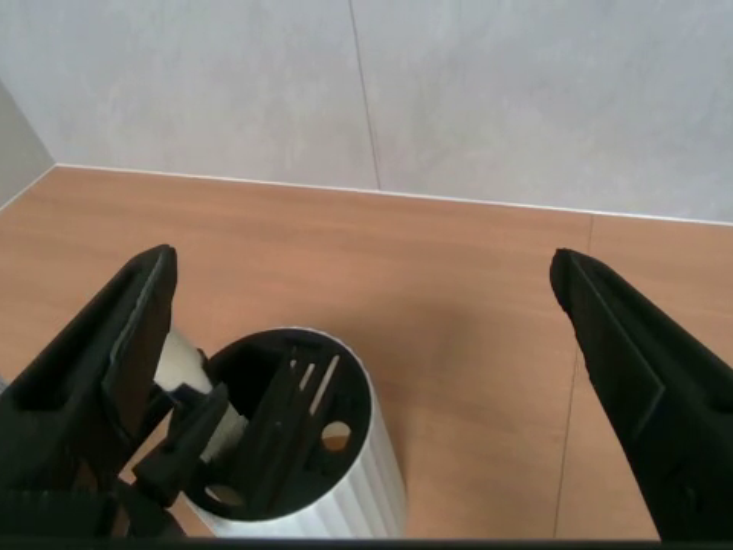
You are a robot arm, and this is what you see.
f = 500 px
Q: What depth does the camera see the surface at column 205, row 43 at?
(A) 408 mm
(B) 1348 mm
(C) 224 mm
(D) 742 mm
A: D
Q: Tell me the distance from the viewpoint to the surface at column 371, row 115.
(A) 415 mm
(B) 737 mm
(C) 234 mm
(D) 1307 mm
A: B
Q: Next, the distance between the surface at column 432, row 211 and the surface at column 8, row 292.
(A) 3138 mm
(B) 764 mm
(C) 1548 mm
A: B
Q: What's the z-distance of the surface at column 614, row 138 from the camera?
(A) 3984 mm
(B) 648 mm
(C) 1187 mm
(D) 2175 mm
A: B
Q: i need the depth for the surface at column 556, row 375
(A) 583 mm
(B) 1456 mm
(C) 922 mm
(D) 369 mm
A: A
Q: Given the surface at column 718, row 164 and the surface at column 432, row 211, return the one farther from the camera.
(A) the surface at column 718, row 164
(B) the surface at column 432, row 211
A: B
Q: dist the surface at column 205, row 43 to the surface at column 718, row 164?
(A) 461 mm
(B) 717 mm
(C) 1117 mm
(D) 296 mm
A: B
